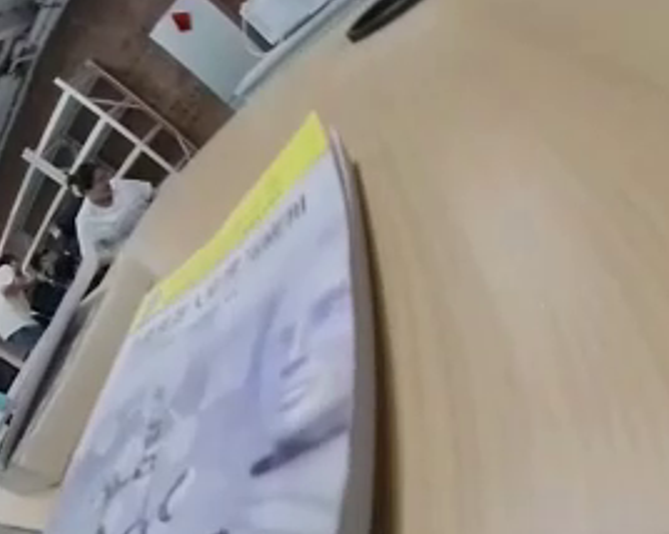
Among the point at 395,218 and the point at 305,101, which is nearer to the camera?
the point at 395,218

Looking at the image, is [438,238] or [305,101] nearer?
[438,238]

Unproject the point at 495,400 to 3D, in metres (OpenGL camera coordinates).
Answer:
(0.038, -0.028, -0.085)

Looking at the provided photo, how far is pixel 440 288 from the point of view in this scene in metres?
0.122

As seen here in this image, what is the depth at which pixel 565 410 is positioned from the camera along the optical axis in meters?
0.075

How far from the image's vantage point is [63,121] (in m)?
3.312

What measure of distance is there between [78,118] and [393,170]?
4.717 metres

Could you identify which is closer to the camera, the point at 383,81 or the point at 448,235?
the point at 448,235

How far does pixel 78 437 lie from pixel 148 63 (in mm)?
4194

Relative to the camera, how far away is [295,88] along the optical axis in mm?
560

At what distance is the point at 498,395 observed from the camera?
3.36 inches

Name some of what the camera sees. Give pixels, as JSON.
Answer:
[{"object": "book", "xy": [233, 422]}]

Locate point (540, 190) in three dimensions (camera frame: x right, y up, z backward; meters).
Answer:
(0.065, 0.026, -0.125)

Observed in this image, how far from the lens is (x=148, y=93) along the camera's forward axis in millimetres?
3649

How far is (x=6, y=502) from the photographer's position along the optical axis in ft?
0.903

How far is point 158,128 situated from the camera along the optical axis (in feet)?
12.285

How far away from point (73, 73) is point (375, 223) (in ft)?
15.252

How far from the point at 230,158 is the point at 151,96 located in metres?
3.900
